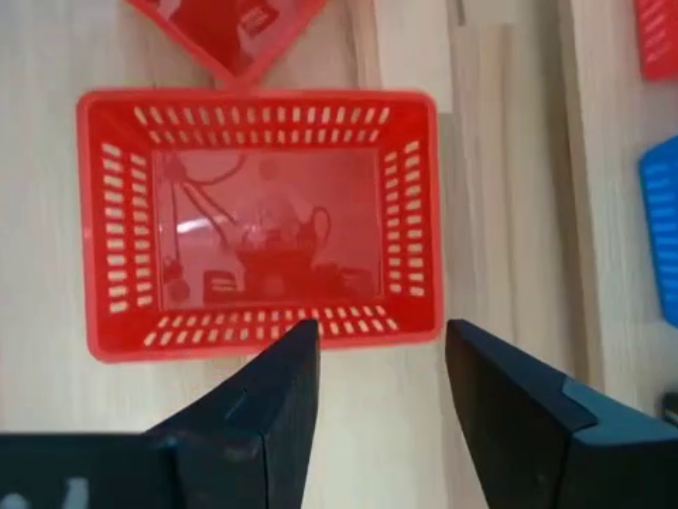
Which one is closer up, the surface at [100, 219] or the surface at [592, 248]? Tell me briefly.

It's the surface at [100, 219].

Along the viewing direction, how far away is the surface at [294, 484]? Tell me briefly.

Close to 7.7 cm.

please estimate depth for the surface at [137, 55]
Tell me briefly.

Somewhere near 24.2 cm.

